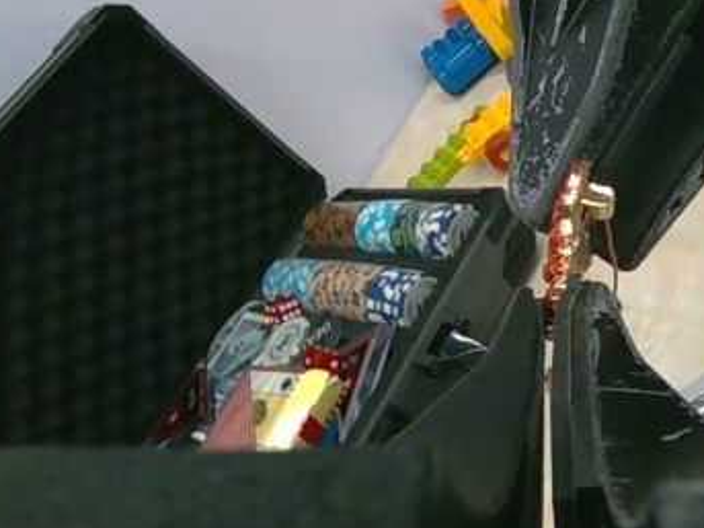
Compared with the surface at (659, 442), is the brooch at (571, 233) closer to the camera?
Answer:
nope
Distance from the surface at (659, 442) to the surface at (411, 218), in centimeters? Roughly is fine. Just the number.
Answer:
50
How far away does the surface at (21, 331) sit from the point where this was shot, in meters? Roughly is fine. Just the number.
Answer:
0.62
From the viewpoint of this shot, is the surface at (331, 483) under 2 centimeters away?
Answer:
nope
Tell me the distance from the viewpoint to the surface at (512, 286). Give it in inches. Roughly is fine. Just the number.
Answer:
22
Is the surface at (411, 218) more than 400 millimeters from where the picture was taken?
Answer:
yep
